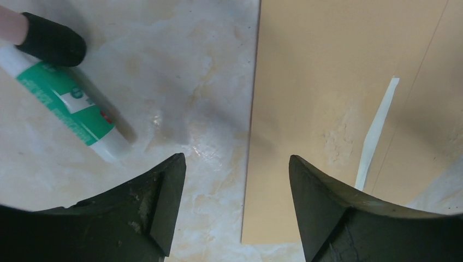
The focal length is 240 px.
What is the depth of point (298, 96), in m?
0.154
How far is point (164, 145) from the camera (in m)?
0.161
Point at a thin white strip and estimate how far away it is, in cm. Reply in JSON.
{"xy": [372, 138], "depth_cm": 17.6}
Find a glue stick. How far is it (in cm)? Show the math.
Pixel: (45, 80)
Endpoints: (53, 112), (77, 85)
Size in pixels = sqrt((77 - 53)**2 + (112 - 85)**2) = 36 px
Actual size ~ 1.9 cm
Distance = focal length * actual size / size in pixels = 240 * 1.9 / 36 = 12.7 cm
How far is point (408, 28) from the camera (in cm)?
14.2
